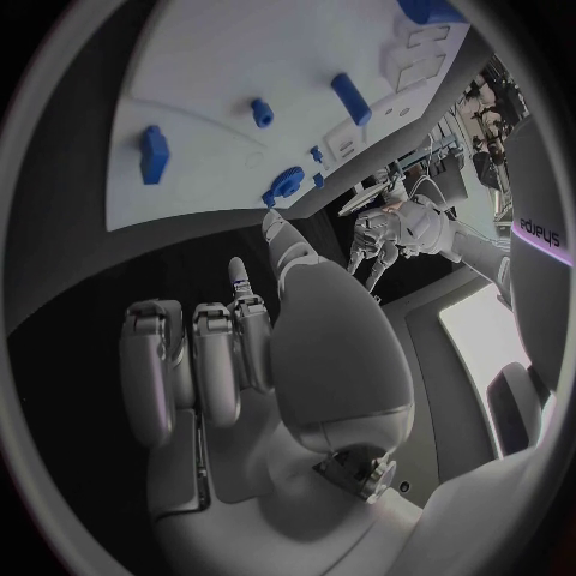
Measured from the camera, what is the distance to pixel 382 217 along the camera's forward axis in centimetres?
29.6

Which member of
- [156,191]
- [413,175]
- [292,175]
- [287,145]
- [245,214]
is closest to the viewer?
[156,191]

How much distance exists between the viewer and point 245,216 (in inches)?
12.72

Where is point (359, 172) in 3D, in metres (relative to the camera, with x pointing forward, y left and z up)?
(0.461, -0.258, 0.318)

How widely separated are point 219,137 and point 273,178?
0.435 feet

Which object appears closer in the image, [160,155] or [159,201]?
[160,155]

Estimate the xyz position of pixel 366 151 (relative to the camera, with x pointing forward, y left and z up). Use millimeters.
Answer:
(317, -207, 274)

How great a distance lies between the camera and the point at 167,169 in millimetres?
98

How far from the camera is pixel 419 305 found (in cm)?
230.9

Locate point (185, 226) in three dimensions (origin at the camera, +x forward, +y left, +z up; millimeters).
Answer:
(208, 146, 75)

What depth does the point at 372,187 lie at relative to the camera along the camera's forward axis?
4.601 feet

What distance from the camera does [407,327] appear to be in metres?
2.11

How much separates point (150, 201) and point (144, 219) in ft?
0.07

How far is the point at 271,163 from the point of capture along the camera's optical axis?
0.19 meters

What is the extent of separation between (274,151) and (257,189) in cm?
7.0

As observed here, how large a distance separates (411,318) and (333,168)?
284.9cm

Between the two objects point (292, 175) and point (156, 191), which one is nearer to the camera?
point (156, 191)

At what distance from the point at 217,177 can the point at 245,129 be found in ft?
0.18

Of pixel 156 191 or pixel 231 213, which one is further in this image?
pixel 231 213

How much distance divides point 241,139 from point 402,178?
1590mm

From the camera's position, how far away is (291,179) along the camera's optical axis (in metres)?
0.23

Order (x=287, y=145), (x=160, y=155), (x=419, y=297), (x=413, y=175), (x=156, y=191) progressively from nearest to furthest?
(x=160, y=155)
(x=156, y=191)
(x=287, y=145)
(x=413, y=175)
(x=419, y=297)

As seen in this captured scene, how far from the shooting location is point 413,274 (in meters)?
2.71
